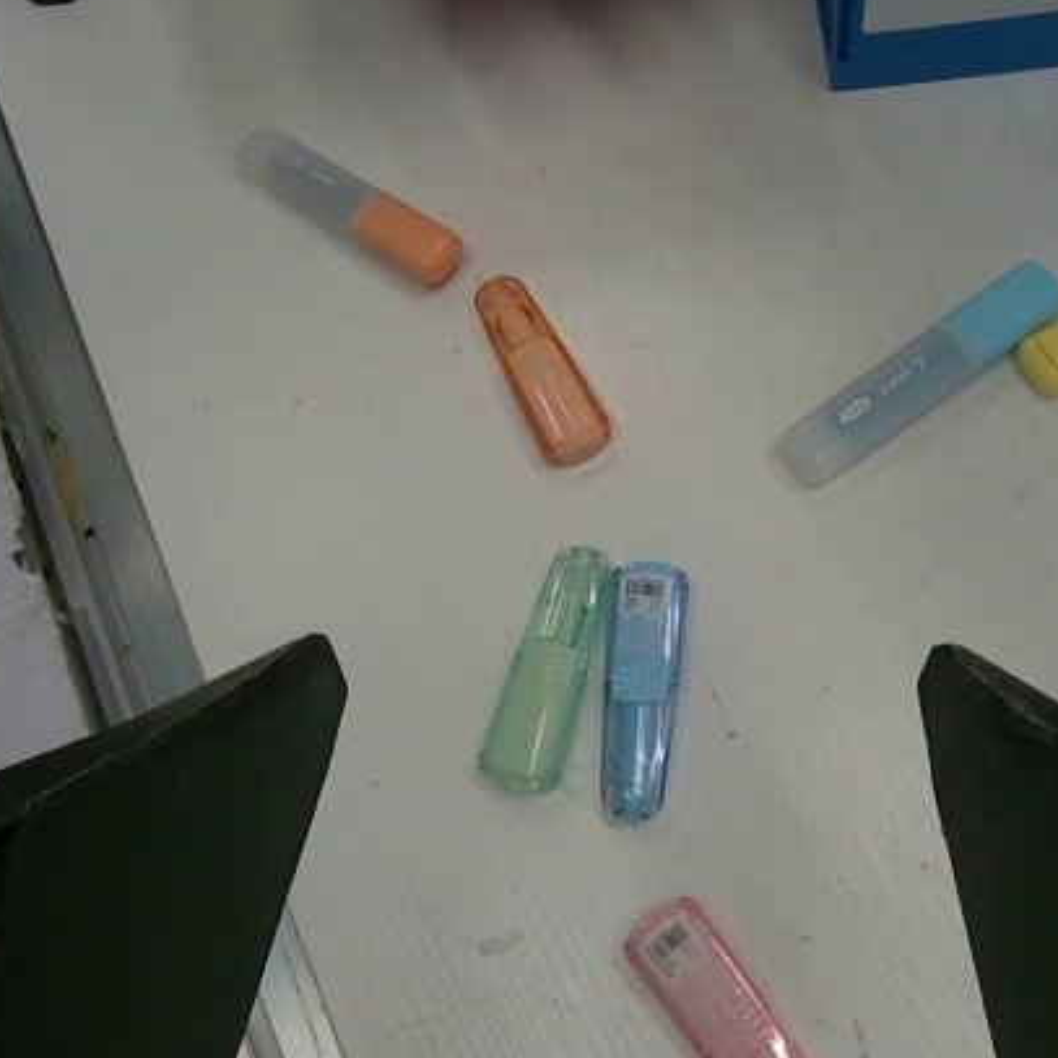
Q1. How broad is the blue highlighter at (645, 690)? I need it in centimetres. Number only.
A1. 2.4

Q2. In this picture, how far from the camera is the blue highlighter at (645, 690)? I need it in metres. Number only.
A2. 0.331

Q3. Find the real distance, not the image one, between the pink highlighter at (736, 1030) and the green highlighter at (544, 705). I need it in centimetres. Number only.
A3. 11.4

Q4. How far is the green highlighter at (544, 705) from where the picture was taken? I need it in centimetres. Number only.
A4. 33.3

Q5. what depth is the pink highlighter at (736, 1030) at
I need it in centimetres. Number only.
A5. 29.4

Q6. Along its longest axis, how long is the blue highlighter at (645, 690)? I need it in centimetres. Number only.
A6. 8.5

